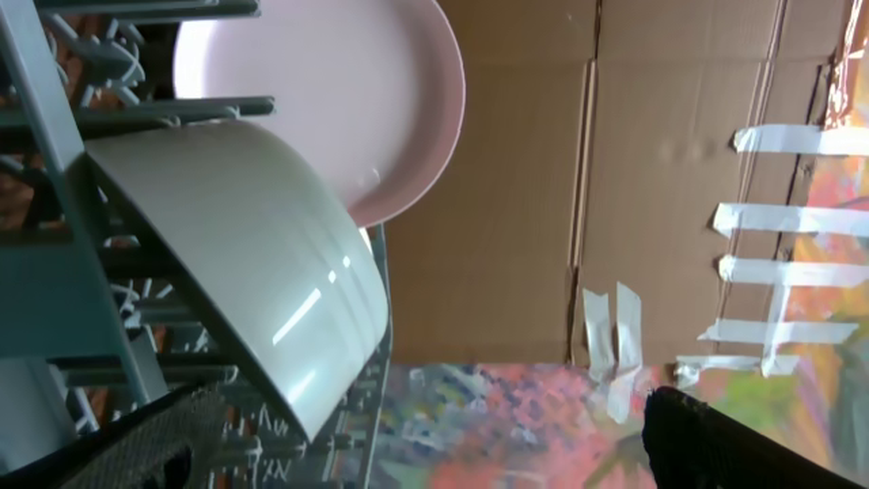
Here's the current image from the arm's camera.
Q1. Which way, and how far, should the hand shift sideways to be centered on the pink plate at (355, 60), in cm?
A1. left by 5.5 cm

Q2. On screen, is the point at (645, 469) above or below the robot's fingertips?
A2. below

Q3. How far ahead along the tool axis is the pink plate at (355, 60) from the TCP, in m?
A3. 0.257 m

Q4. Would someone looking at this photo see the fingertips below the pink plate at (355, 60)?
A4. yes

